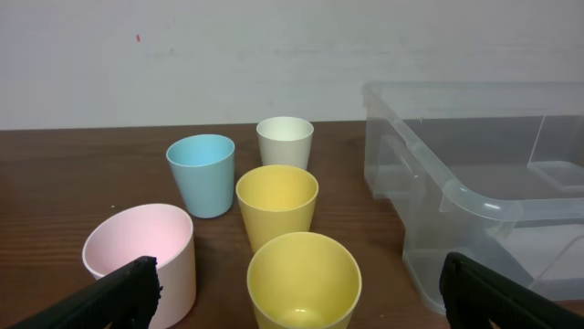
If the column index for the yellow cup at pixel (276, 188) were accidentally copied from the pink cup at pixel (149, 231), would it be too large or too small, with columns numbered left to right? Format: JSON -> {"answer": "too small"}
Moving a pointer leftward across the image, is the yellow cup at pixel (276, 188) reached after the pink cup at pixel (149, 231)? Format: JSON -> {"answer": "no"}
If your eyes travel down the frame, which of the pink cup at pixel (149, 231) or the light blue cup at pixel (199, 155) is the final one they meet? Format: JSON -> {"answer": "the pink cup"}
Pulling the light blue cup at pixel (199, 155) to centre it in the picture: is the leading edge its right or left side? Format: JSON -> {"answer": "right"}
